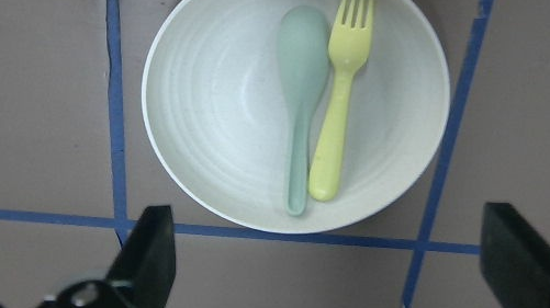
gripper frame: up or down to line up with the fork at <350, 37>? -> up
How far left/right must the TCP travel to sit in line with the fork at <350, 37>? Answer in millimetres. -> right by 23 mm
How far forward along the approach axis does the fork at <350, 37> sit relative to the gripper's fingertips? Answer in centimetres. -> 17.3 cm
